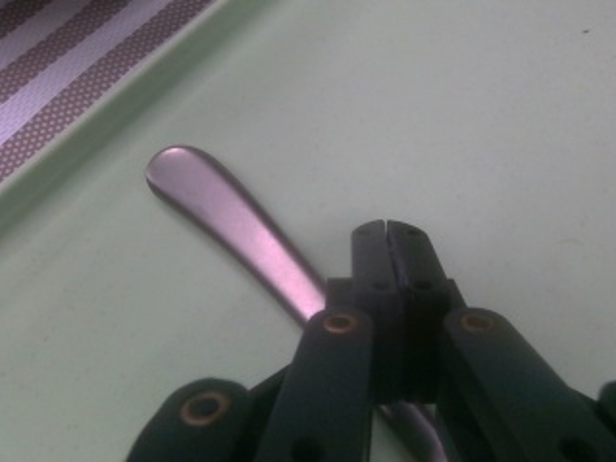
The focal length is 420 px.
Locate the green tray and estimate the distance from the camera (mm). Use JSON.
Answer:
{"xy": [561, 124], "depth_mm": 123}

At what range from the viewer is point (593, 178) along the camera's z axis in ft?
0.384

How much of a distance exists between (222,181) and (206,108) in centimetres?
2.6

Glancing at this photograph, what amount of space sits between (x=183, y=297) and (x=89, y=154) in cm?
5.2

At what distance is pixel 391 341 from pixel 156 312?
7.0 centimetres

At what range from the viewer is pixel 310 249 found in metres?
0.117

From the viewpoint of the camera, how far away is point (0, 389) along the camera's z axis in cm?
11.3

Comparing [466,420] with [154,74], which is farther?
[154,74]

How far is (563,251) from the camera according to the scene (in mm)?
111

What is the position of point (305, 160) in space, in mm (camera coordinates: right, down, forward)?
(-1, -21, 125)

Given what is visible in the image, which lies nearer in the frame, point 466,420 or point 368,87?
point 466,420

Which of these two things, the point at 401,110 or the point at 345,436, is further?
the point at 401,110

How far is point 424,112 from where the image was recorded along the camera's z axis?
128mm

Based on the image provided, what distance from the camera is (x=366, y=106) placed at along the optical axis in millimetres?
130

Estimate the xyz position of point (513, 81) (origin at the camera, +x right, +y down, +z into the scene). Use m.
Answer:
(0.066, -0.048, 0.129)

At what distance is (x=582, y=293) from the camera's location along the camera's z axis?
0.353ft

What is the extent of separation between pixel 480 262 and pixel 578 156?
4.7cm

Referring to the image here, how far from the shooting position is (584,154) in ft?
0.392
